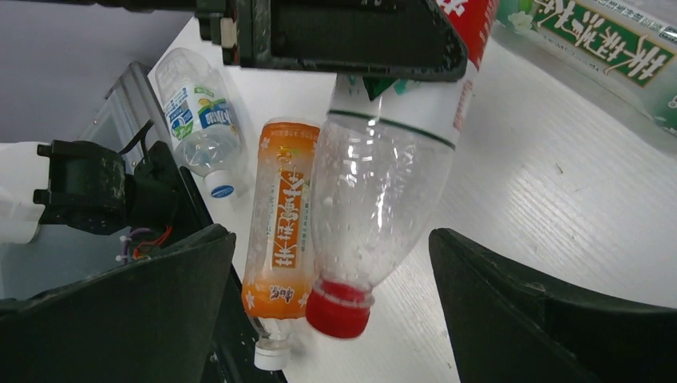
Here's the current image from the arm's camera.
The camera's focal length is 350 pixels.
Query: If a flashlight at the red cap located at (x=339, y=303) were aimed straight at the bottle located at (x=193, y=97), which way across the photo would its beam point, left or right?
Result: Left.
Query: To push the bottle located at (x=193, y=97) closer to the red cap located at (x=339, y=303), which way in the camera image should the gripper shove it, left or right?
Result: Right.
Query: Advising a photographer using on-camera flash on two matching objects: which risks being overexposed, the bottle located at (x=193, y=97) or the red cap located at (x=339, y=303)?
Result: The red cap.
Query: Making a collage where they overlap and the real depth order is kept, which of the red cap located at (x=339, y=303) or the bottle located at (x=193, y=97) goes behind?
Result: The bottle.
